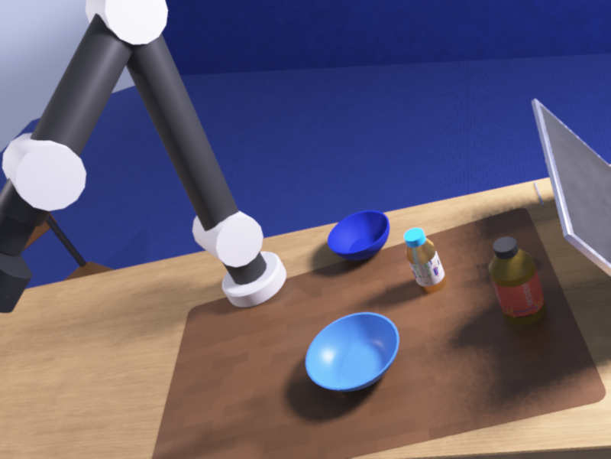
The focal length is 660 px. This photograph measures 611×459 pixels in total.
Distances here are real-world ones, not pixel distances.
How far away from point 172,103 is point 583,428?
27.87 inches

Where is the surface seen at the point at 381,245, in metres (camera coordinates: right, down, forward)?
(0.130, 0.028, 1.123)

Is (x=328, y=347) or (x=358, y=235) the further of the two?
(x=358, y=235)

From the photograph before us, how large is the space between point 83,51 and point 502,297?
2.171ft

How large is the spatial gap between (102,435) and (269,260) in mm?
406

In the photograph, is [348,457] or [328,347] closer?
[348,457]

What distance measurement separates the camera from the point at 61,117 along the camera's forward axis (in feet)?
2.905

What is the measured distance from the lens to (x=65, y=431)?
3.653ft

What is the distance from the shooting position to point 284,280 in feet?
3.909

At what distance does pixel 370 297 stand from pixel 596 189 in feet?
1.230

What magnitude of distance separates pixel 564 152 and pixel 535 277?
183 mm

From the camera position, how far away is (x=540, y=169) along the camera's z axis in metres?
2.727

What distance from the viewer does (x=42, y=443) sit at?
1.114 m

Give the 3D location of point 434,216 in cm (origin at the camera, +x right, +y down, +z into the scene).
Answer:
(22.9, -2.2, 117.1)

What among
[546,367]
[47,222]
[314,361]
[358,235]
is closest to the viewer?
[546,367]

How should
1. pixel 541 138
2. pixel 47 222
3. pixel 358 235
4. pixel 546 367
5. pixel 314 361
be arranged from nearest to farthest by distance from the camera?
1. pixel 546 367
2. pixel 541 138
3. pixel 314 361
4. pixel 358 235
5. pixel 47 222

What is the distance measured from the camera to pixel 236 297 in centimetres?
116.9

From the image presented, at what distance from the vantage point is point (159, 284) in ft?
4.474

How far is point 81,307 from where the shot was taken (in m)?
1.417

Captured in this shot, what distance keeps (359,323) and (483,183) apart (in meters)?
1.966

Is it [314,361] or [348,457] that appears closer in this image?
[348,457]

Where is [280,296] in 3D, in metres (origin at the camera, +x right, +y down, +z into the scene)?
(-0.044, 0.118, 1.167)

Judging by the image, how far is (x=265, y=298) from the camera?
1.167m
